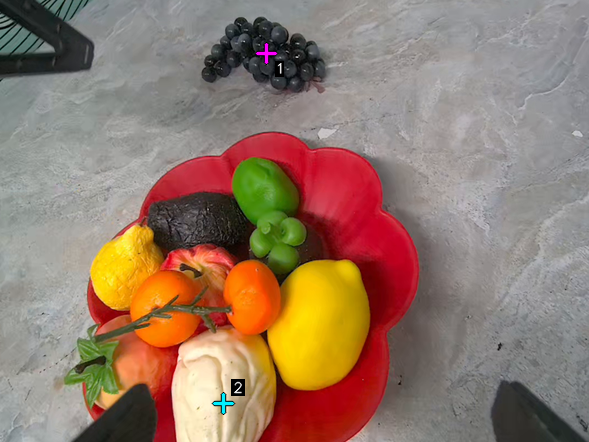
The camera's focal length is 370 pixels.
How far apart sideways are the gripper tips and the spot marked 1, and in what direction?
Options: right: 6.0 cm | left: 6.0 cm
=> left: 6.0 cm
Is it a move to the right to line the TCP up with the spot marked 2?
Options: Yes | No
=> No
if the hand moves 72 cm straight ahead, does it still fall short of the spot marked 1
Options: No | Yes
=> No
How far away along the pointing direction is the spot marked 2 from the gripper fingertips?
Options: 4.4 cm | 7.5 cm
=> 7.5 cm
